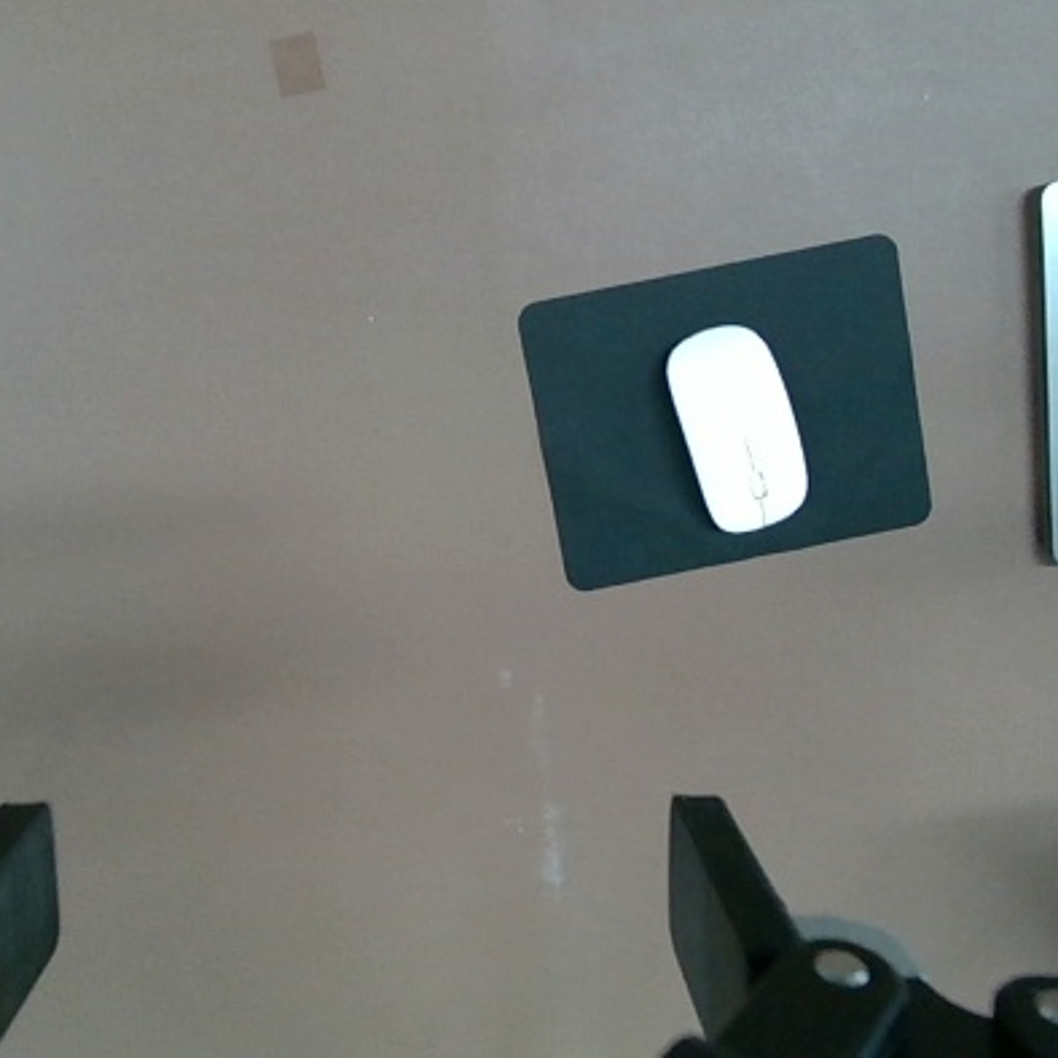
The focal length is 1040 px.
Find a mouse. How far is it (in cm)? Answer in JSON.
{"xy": [726, 379], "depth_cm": 55.4}
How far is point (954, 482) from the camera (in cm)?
57.1
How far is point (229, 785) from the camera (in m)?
0.591
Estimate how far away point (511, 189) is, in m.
0.544
